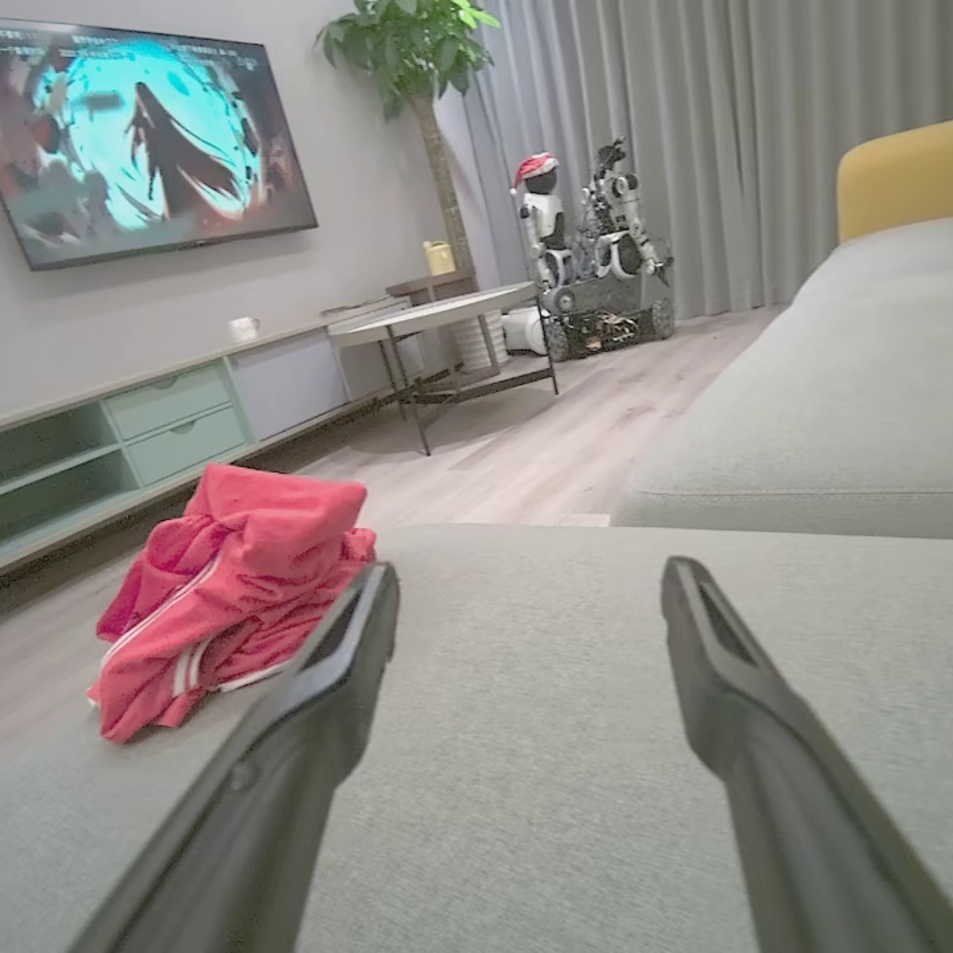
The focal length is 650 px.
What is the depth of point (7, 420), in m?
1.768
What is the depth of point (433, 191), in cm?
358.0
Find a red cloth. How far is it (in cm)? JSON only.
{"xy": [240, 573], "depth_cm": 41.3}
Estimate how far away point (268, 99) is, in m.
2.618
